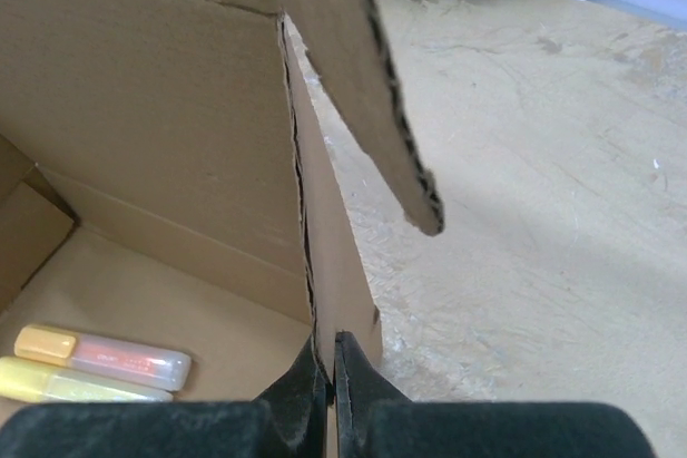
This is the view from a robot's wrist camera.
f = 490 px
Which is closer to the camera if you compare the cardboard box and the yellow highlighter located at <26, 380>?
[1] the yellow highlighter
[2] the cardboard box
[2]
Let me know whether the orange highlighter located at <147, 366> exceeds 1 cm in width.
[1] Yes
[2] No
[1]
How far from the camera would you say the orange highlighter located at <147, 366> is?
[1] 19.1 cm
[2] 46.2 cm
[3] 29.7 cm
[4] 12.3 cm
[3]
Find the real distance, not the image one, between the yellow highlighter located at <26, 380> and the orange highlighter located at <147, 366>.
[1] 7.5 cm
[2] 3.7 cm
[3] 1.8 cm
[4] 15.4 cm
[1]
